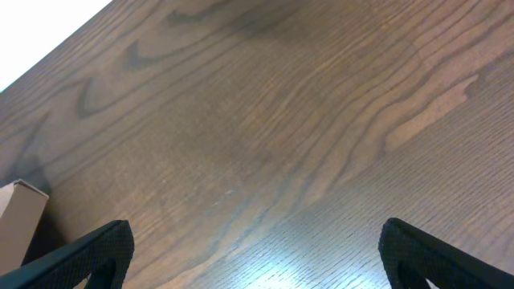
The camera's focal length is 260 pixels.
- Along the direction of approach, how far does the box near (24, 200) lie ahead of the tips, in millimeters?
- About 175 millimeters.
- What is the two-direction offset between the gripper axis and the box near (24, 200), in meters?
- Left: 0.273 meters and down: 0.116 meters.
